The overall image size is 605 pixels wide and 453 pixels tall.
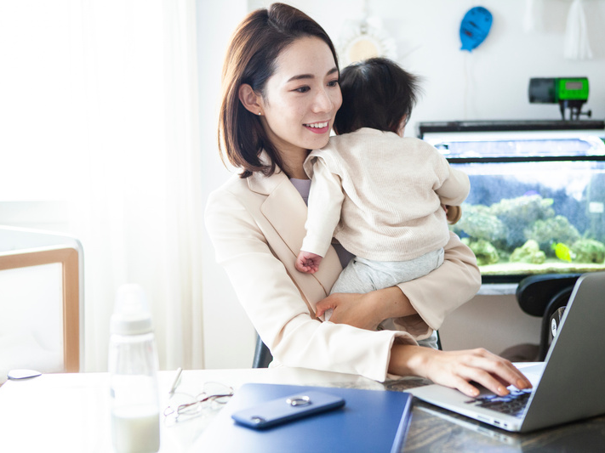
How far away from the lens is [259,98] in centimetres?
142

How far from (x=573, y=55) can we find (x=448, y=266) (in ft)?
6.24

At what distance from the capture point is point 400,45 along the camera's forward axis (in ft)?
9.36

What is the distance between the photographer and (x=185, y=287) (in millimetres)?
2714

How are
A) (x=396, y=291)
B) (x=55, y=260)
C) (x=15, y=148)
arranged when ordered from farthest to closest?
(x=15, y=148), (x=55, y=260), (x=396, y=291)

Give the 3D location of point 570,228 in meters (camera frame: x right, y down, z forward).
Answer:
(1.19, 0.01, 2.57)

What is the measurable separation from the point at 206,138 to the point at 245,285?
1.66 metres

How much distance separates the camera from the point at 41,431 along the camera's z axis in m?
0.79

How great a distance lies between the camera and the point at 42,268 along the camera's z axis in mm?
1635

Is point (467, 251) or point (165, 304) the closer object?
point (467, 251)

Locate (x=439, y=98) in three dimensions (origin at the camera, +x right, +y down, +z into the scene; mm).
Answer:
(675, -633, 2866)

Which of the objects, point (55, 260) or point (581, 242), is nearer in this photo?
point (55, 260)

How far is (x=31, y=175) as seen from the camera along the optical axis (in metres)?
2.56

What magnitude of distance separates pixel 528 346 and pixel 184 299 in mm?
1634

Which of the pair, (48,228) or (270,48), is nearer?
(270,48)

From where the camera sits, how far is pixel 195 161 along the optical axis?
104 inches

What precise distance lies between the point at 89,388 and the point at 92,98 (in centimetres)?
172

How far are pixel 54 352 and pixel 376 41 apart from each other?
6.48 feet

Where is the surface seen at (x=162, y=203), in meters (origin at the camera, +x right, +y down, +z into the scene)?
(-0.61, -0.10, 2.58)

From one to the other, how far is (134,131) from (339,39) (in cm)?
104

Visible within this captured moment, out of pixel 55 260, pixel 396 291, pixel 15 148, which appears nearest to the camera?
pixel 396 291

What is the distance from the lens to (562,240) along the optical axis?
2584 mm

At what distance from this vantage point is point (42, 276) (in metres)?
1.64
